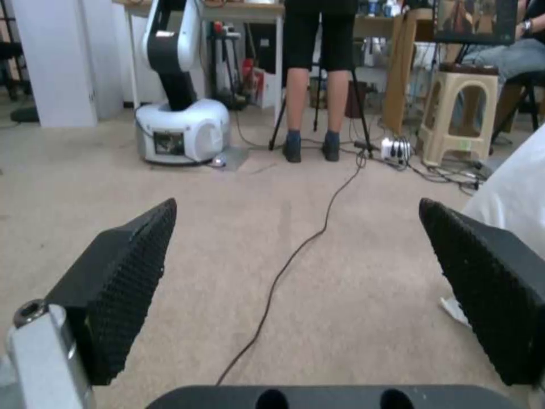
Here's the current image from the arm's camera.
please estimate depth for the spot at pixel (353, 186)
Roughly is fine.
145 centimetres or so.
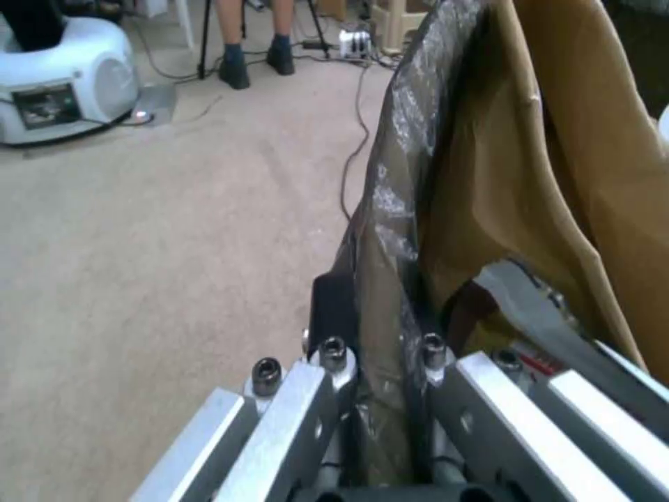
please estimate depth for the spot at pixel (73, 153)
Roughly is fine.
117 centimetres or so.
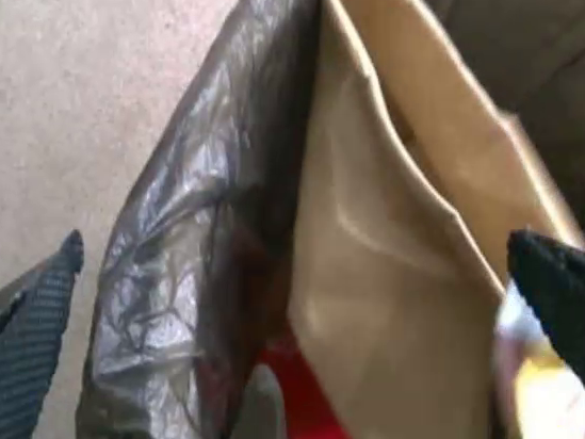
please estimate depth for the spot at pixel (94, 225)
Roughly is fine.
40 centimetres or so.
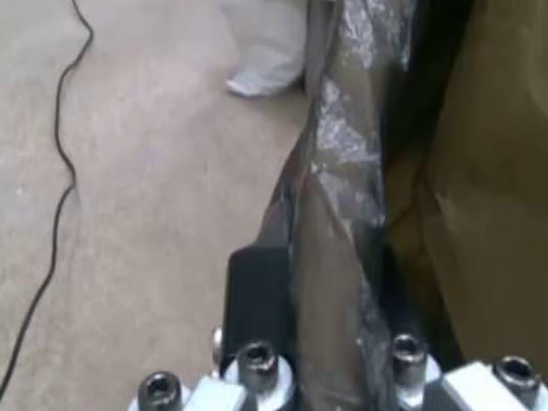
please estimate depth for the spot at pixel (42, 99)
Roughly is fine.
106 centimetres or so.
